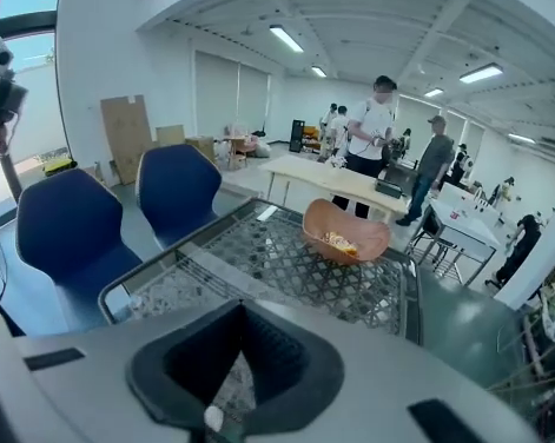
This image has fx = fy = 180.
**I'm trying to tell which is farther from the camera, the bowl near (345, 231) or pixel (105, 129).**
pixel (105, 129)

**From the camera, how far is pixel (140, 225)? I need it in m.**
1.54 metres

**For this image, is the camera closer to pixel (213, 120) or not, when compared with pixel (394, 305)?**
nope

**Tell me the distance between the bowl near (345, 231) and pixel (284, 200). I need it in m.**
2.06 metres

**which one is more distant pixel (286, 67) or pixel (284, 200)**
pixel (286, 67)

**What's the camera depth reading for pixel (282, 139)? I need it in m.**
6.18 metres

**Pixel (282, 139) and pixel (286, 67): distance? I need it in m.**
2.48 metres

